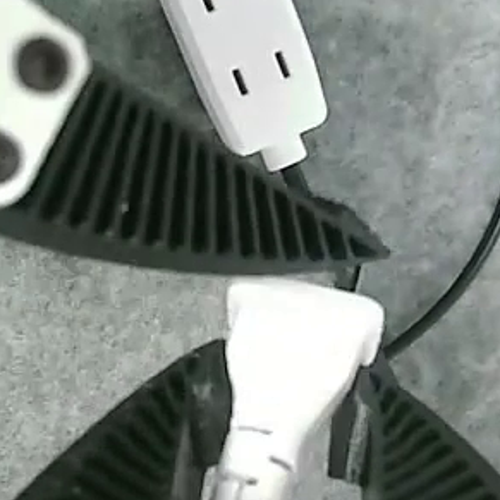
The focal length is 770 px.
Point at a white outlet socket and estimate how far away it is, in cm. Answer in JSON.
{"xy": [241, 42], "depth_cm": 19.7}
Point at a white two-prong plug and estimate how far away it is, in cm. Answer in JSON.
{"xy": [296, 356], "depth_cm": 11.5}
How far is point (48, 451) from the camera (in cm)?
22.1
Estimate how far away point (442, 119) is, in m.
0.24
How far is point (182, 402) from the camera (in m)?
0.11
